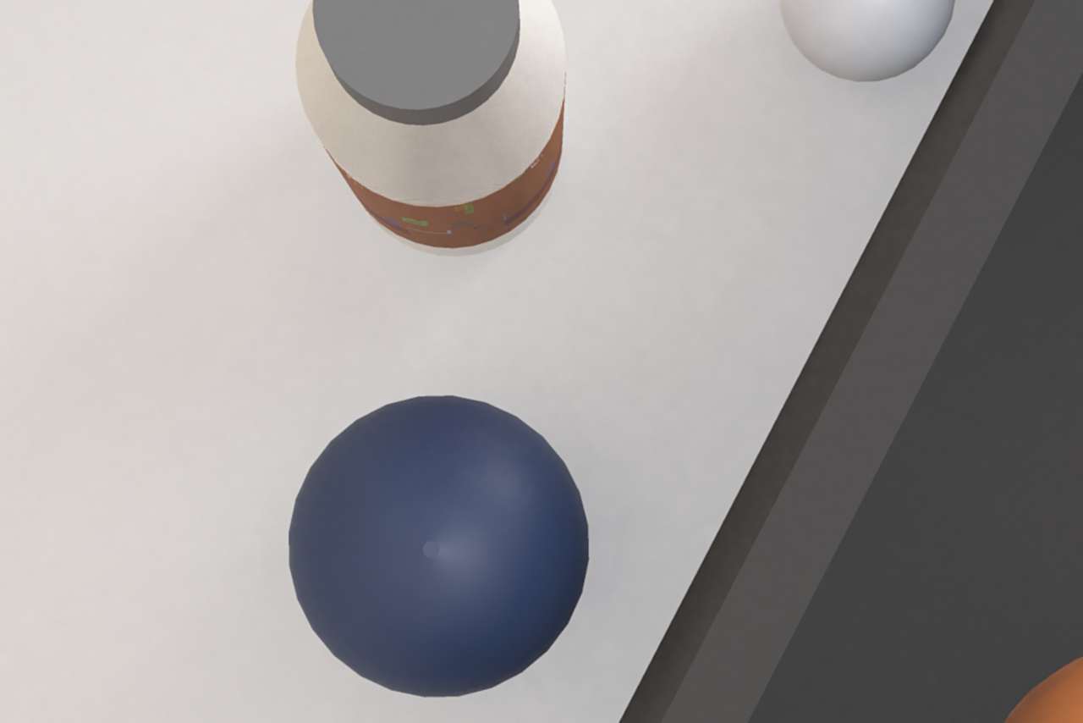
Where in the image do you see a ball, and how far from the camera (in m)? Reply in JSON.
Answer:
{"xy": [438, 546], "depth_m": 0.360}

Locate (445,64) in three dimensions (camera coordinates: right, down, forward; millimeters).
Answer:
(-14, -43, 297)

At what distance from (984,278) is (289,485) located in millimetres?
147

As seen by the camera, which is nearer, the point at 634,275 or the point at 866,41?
the point at 866,41

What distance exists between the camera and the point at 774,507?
34.2 cm

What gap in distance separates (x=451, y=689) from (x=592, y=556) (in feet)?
0.17

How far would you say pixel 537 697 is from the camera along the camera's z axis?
415 millimetres

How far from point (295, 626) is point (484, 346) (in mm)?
68

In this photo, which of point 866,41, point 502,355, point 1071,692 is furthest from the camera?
point 502,355

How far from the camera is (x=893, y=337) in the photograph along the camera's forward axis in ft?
1.13

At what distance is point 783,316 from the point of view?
41.9 cm

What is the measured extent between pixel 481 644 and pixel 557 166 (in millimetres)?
95

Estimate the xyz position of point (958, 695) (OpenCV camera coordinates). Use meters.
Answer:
(0.084, 0.067, 0.412)

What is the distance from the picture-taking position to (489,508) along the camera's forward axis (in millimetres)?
363

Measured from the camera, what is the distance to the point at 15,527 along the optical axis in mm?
417

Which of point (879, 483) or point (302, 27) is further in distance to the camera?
point (879, 483)

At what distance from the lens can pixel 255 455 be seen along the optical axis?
418 millimetres

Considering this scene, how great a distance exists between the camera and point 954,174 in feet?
1.13
